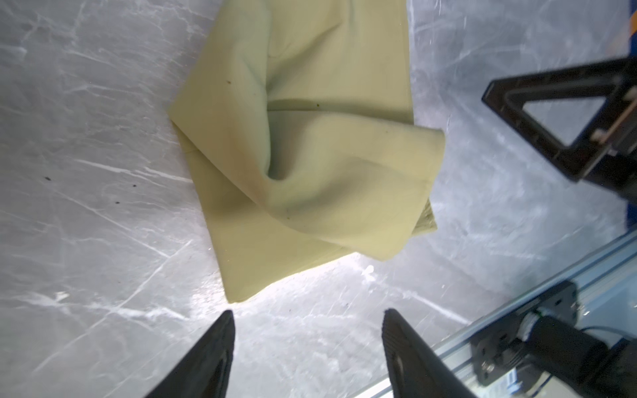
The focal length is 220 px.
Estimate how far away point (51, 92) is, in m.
0.146
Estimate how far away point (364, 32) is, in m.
0.190
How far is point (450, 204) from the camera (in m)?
0.253
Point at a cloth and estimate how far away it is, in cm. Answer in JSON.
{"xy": [315, 163], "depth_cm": 13.8}
